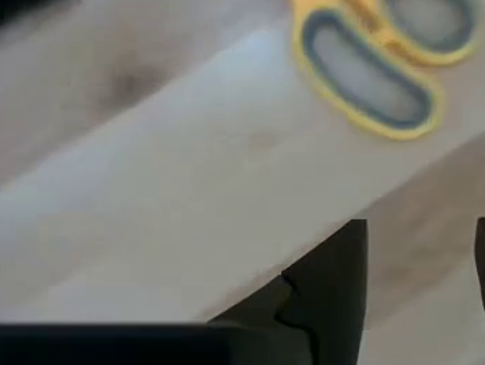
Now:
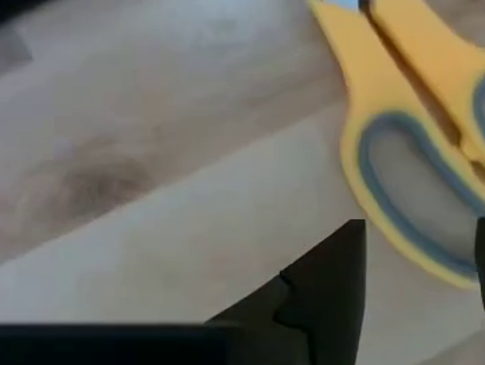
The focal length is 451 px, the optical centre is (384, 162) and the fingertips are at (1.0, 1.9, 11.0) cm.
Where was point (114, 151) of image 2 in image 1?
[137, 57]
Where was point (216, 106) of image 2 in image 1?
[204, 20]
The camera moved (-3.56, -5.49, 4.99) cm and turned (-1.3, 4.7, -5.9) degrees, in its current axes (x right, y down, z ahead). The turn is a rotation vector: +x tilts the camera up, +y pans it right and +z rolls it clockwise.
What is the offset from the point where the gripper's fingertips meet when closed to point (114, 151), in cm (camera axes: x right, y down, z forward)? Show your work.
Match in image 1: (137, 57)
Lens distortion: small
Without the rotation = (137, 57) rotated by (1.3, -4.7, 5.9) degrees = (98, 12)
Parallax in y = 12 - 151 = -139 px
Pixels from centre = 12 - 162 = -150 px
Depth = (focal length * move down - pixels from centre * move ahead) / parallax = (451 * (-5.49) - (-150) * 4.99) / (-139) = (-2475.99 - (-748.5)) / (-139) = -1727.49 / (-139) = 12.4 cm
Right of the camera = (x - centre x) * depth / focal length = (114 - 384) * 12.4 / 451 = -7.4 cm
Down from the camera = (y - centre y) * depth / focal length = (151 - 162) * 12.4 / 451 = -0.3 cm
Offset = (right, down, depth) - fingertips = (-7.4, -0.3, 12.4) - (1.0, 1.9, 11.0) = (-8.4, -2.2, 1.4) cm
Between the fingers? no
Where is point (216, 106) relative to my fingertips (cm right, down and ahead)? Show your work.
Match in image 1: (204, 20)
Lens distortion: small
Without the rotation = (204, 20) rotated by (1.3, -4.7, 5.9) degrees = (175, -17)
Parallax in y = -17 - 106 = -123 px
Pixels from centre = -17 - 162 = -179 px
Depth = (focal length * move down - pixels from centre * move ahead) / parallax = (451 * (-5.49) - (-179) * 4.99) / (-123) = (-2475.99 - (-893.21)) / (-123) = -1582.78 / (-123) = 12.9 cm
Right of the camera = (x - centre x) * depth / focal length = (216 - 384) * 12.9 / 451 = -4.8 cm
Down from the camera = (y - centre y) * depth / focal length = (106 - 162) * 12.9 / 451 = -1.6 cm
Offset = (right, down, depth) - fingertips = (-4.8, -1.6, 12.9) - (1.0, 1.9, 11.0) = (-5.8, -3.5, 1.9) cm
Between the fingers? no
